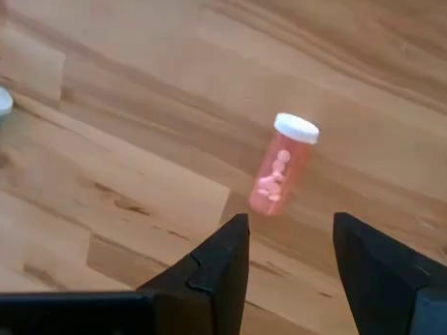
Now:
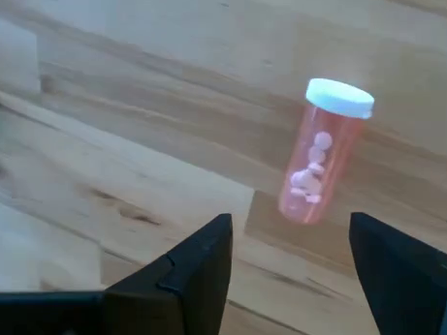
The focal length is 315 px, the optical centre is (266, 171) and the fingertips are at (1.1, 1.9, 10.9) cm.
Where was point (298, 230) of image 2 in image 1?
[261, 221]
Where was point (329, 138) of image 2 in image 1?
[288, 155]
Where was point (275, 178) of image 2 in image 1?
[247, 181]
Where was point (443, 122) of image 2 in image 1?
[364, 151]
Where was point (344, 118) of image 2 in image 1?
[299, 142]
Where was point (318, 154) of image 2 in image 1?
[280, 166]
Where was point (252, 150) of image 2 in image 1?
[231, 159]
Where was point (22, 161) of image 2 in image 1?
[31, 154]
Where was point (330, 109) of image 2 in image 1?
[289, 135]
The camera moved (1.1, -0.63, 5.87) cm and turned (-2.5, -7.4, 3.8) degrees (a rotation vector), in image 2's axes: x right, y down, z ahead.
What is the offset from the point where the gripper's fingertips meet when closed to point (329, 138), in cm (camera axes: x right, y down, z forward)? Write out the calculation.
In image 1: (288, 155)
Lens distortion: small
Without the rotation = (288, 155) rotated by (2.5, 7.4, -3.8) degrees = (328, 138)
Shift in x = 328 − 329 = -1 px, too small to triangulate
Estimated depth ≈ 14.6 cm
Right of the camera = (x − centre x) × depth ÷ focal length = (329 − 266) × 14.6 ÷ 315 = 2.9 cm
Down from the camera = (y − centre y) × depth ÷ focal length = (138 − 171) × 14.6 ÷ 315 = -1.5 cm
Offset = (right, down, depth) − fingertips = (2.9, -1.5, 14.6) − (1.1, 1.9, 10.9) = (1.8, -3.4, 3.7) cm
If I closed now, would that point be between the fingertips? no
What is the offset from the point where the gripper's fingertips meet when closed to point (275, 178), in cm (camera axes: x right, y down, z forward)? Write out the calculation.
In image 1: (247, 181)
Lens distortion: small
Without the rotation = (247, 181) rotated by (2.5, 7.4, -3.8) degrees = (288, 167)
Shift in x = 288 − 275 = 13 px
Pixels from centre = 288 − 266 = 22 px
Depth = (focal length × move right − pixels from centre × move ahead) ÷ shift = (315 × 1.1 − 22 × 5.87) ÷ 13 = (346.5 − 129.14) ÷ 13 = 217.36 ÷ 13 = 16.7 cm
Right of the camera = (x − centre x) × depth ÷ focal length = (275 − 266) × 16.7 ÷ 315 = 0.5 cm
Down from the camera = (y − centre y) × depth ÷ focal length = (178 − 171) × 16.7 ÷ 315 = 0.4 cm
Offset = (right, down, depth) − fingertips = (0.5, 0.4, 16.7) − (1.1, 1.9, 10.9) = (-0.6, -1.5, 5.8) cm
If I closed now, would that point be between the fingertips? no
